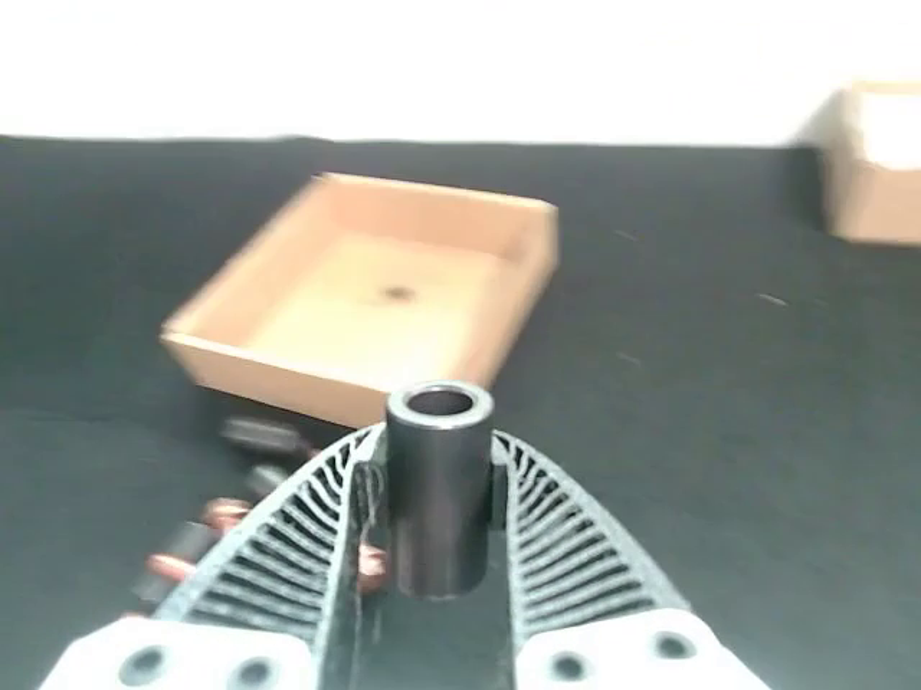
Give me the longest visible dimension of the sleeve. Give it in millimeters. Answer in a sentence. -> At full length, the sleeve measures close to 42 millimeters.
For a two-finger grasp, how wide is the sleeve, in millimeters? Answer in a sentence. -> Edge to edge, the sleeve spans 19 millimeters.
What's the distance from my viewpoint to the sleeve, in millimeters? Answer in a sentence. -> The depth of the sleeve is 119 millimeters.
